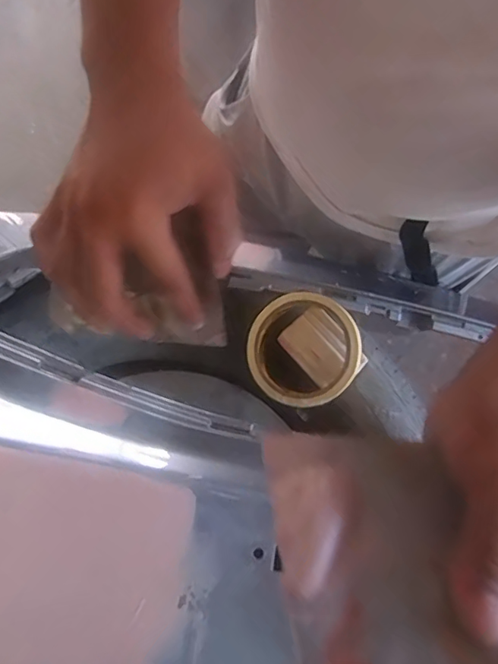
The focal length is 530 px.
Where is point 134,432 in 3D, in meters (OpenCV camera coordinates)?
(-0.087, 0.077, 0.402)

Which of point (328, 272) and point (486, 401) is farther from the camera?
point (328, 272)

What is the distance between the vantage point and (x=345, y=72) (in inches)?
12.58

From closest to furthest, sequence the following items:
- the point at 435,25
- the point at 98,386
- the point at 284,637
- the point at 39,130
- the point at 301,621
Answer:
the point at 301,621
the point at 435,25
the point at 284,637
the point at 98,386
the point at 39,130

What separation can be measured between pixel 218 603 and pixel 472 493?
0.768ft

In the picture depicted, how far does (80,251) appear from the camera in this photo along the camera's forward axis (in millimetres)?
303

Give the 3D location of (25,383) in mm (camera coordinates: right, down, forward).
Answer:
(-174, 40, 410)

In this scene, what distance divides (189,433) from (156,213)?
18.8 centimetres

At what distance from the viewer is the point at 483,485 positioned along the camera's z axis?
20.4cm

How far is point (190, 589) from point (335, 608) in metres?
0.201

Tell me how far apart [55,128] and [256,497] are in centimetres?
138.0

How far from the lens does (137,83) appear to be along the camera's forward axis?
10.96 inches

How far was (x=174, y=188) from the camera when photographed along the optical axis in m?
0.289

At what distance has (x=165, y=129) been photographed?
280mm

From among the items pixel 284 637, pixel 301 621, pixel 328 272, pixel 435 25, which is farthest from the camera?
pixel 328 272

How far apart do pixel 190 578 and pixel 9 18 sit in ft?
5.850

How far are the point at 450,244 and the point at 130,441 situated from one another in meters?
0.325

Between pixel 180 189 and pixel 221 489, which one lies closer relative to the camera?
pixel 180 189

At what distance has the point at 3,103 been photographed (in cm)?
148.9

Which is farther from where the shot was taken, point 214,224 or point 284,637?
point 284,637

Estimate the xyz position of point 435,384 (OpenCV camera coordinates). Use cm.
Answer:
(46.5, 13.0, 131.7)

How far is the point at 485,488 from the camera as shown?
0.665 feet

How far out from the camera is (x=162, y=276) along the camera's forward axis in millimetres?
300
